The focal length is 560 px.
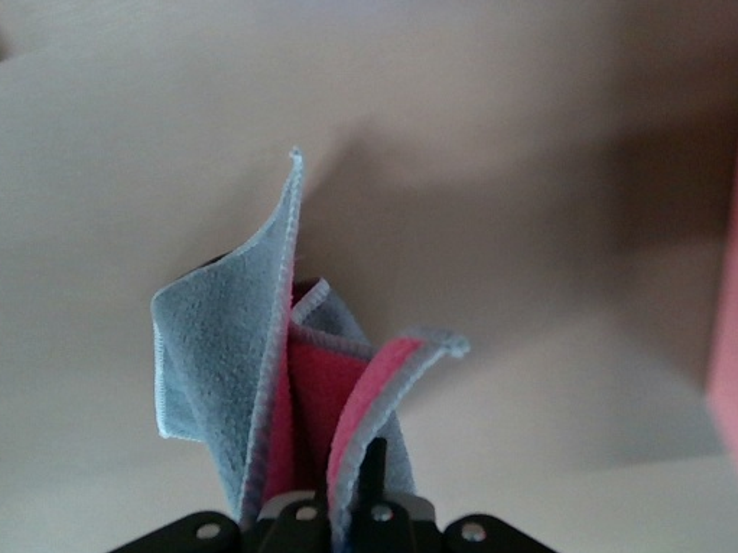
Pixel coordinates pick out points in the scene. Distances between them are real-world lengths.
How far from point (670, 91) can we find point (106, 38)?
0.705 ft

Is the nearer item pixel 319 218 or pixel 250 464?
pixel 250 464

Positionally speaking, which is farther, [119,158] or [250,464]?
[119,158]

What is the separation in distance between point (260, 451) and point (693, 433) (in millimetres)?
272

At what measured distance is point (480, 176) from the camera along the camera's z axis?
0.764 ft

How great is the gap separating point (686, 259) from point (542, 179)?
83 mm

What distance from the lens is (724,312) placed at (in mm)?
264

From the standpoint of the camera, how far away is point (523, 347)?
0.934ft

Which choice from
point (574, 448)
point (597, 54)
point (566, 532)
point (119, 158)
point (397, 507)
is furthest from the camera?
point (566, 532)

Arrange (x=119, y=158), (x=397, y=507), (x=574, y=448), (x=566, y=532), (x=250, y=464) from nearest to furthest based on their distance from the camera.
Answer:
(x=397, y=507), (x=250, y=464), (x=119, y=158), (x=574, y=448), (x=566, y=532)

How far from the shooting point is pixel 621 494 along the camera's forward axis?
35.0cm

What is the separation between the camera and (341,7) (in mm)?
199

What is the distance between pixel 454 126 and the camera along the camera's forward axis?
221mm

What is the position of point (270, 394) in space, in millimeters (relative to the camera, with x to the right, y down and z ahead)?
(-29, 36, 171)

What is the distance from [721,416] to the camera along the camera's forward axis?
286 millimetres

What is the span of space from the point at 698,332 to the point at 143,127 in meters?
0.276

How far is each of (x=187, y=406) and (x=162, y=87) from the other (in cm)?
15.9

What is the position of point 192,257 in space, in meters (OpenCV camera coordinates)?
(-0.081, -0.009, 0.263)

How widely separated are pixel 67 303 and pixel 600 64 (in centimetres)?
26.5

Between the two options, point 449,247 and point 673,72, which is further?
point 449,247

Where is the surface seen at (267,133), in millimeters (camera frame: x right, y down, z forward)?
(-41, -58, 227)

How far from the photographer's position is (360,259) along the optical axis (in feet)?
0.851

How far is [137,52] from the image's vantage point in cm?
21.2
